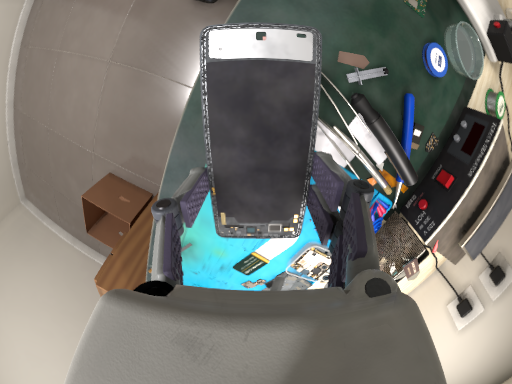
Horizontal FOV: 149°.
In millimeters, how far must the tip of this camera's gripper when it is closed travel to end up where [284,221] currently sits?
43

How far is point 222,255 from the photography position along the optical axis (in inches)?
10.85

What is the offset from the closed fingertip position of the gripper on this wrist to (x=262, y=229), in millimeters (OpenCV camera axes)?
(3, 34, 31)

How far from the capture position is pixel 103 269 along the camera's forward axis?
1.840ft

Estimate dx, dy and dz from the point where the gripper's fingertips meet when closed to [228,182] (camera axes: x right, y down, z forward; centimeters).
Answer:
(-2.2, -0.4, 0.8)

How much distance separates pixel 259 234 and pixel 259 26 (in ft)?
0.51

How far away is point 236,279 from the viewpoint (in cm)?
30.8

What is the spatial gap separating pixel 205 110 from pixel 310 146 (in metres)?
0.07

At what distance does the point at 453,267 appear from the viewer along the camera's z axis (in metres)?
0.29

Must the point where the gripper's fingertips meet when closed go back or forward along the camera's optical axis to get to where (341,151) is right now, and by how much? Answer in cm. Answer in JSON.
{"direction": "forward", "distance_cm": 6.1}

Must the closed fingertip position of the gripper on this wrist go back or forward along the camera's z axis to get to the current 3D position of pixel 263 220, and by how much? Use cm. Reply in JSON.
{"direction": "forward", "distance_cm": 2.5}

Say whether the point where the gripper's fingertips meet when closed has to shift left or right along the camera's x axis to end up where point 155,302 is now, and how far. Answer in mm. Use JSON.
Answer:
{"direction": "left", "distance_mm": 24}

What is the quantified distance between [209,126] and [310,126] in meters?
0.07

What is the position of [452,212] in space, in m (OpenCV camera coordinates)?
(0.232, 0.024, 0.145)

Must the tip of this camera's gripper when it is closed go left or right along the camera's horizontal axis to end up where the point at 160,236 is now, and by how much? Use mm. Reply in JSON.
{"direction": "left", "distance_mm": 43}

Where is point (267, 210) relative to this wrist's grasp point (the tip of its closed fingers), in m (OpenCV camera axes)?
(0.007, 0.017, 0.020)

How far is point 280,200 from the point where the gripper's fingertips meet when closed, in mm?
24

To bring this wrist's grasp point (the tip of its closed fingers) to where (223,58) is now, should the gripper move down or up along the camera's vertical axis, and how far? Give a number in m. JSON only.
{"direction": "up", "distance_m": 0.077}

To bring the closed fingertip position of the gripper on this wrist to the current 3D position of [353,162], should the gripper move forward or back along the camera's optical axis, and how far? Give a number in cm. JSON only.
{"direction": "forward", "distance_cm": 7.0}

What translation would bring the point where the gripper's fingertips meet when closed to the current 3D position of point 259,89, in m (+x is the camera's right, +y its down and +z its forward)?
(0.000, -0.059, -0.025)
